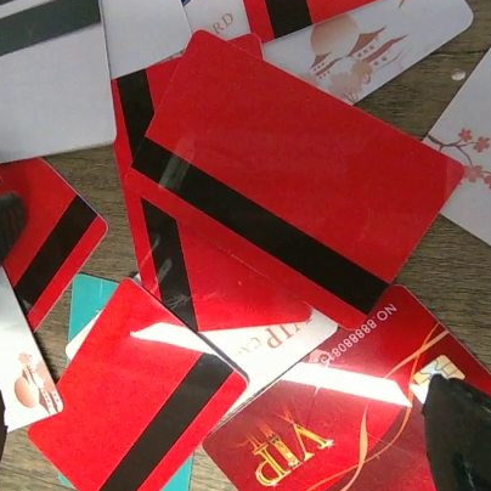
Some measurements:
Question: Can you see if the white card near column 30, row 96 is left of the fingertips? Return a boolean.
Answer: true

Question: how far forward must the claw go to be level with the white card near column 30, row 96
Report lengths in mm.
Answer: 100mm

